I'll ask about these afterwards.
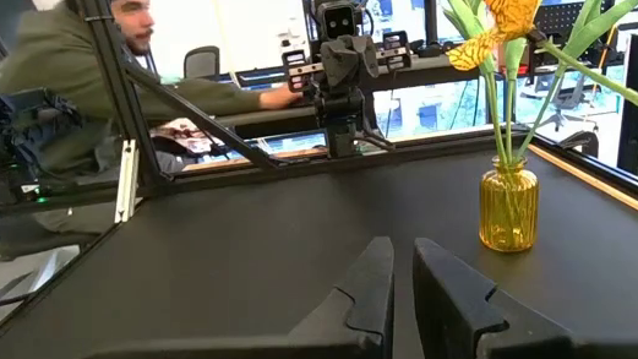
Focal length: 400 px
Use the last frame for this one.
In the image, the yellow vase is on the right.
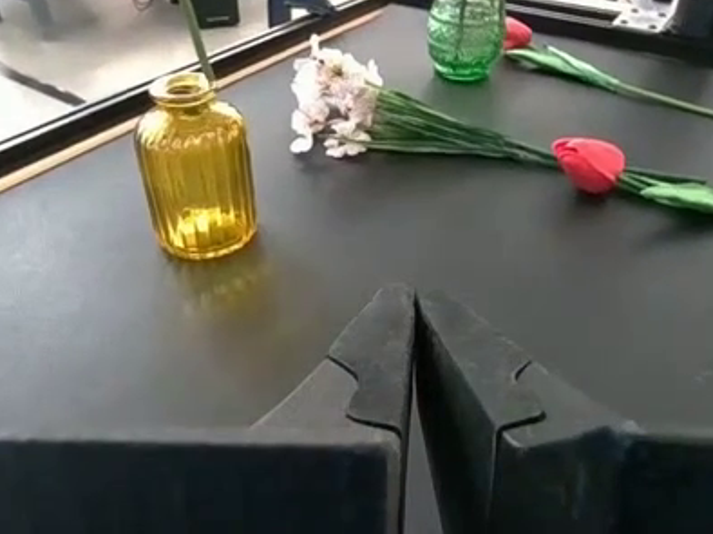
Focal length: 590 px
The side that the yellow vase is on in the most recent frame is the left.
